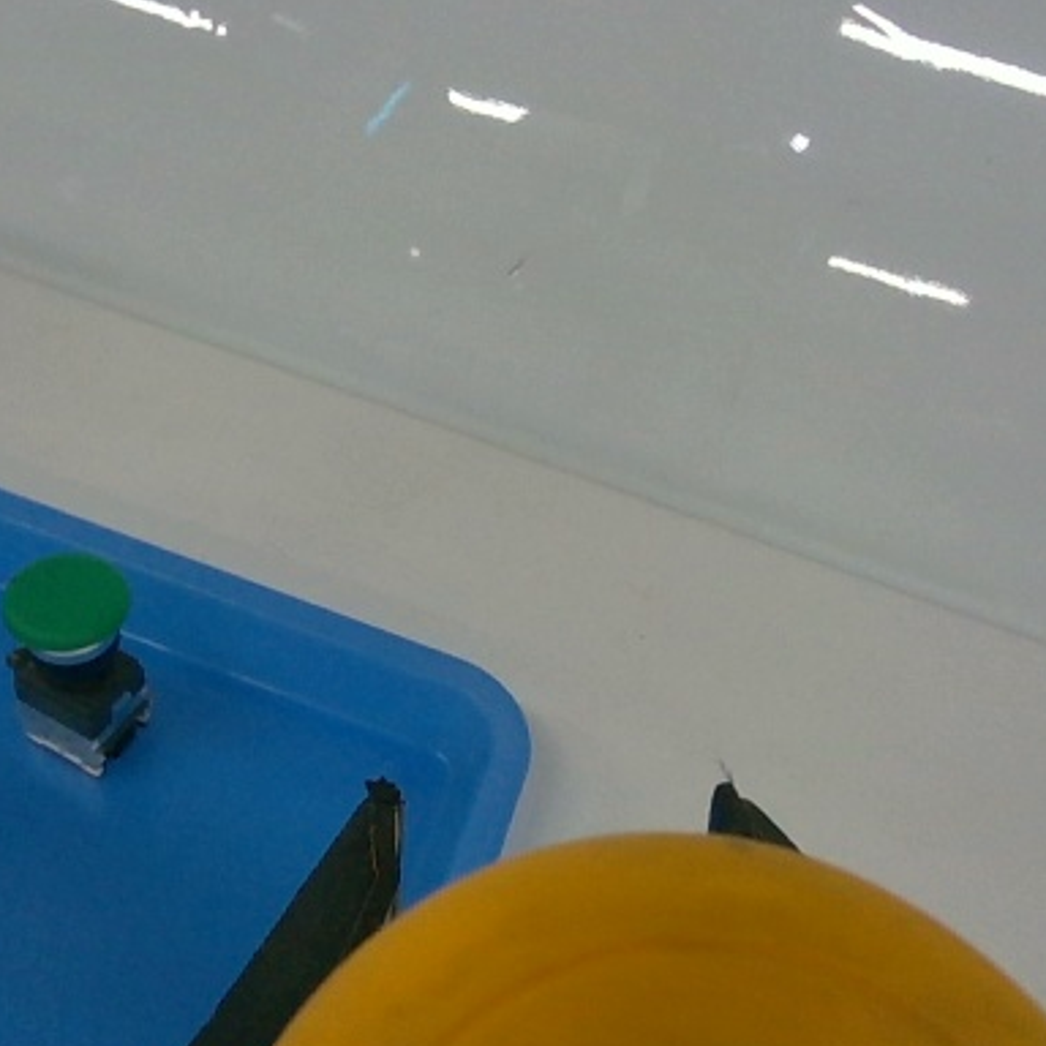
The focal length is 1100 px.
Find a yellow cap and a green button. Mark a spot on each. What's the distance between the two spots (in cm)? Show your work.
Yellow cap: pixel (641, 1022), depth: about 6.5 cm
Green button: pixel (66, 603), depth: about 32.8 cm
Gap in the image plane: about 12.6 cm
Depth gap = 32.8 - 6.5 = 26.3 cm
Total distance = sqrt(gap in the image plane^2 + depth gap^2) = sqrt(12.6^2 + 26.3^2) = 29.2 cm
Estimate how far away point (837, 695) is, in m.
0.455
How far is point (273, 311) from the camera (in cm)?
55.5
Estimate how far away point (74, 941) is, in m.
0.337
